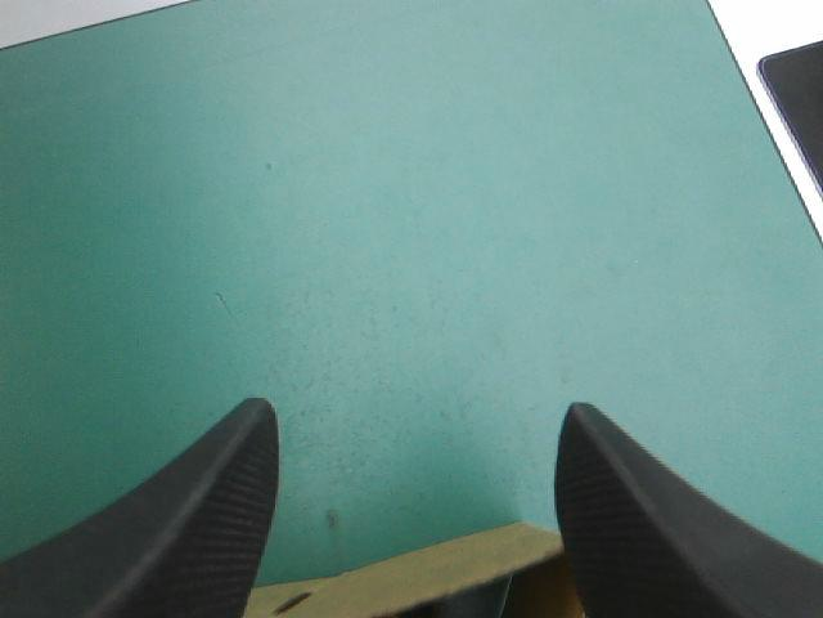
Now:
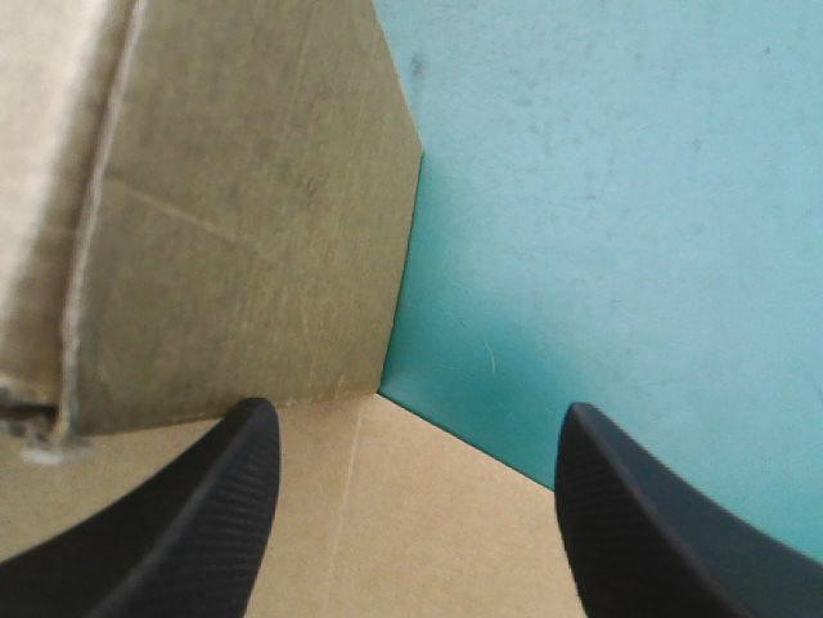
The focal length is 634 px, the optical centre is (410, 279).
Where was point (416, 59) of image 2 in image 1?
[330, 511]
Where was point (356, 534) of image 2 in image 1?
out of view
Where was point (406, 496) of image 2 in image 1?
out of view
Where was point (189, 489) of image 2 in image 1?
on the gripper
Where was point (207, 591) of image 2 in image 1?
on the gripper
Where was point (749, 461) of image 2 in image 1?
out of view
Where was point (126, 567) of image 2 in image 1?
on the gripper
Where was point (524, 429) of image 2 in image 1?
out of view
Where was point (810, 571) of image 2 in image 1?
on the gripper
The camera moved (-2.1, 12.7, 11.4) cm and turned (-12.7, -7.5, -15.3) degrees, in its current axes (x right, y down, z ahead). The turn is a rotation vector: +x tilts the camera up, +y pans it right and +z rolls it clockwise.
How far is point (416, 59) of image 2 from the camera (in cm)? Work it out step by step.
Match in image 1: (330, 511)
Lens distortion: small
Corrected for the turn = (330, 511) rotated by (12.7, 7.5, 15.3) degrees = (378, 345)
Disparity in y = 345 − 59 = 286 px
Pixels from centre = 345 − 279 = 66 px
Depth = (focal length × move down − pixels from centre × move ahead) / disparity = (634 × 12.7 − 66 × 11.4) / 286 = (8051.8 − 752.4) / 286 = 7299.4 / 286 = 25.5 cm
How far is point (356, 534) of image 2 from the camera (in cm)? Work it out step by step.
Match in image 1: out of view, so can't triangulate
Depth ≈ 25.2 cm
